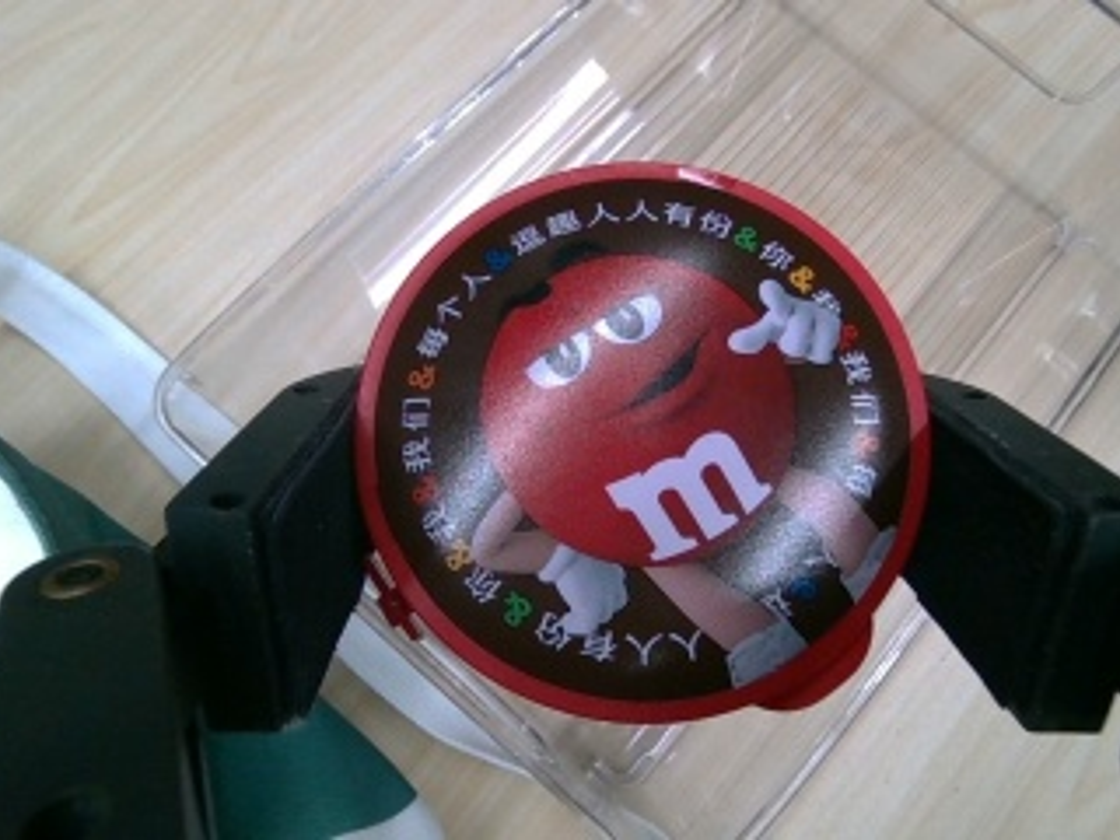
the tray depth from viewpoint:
285 millimetres.
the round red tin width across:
60 millimetres.
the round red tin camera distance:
77 millimetres.
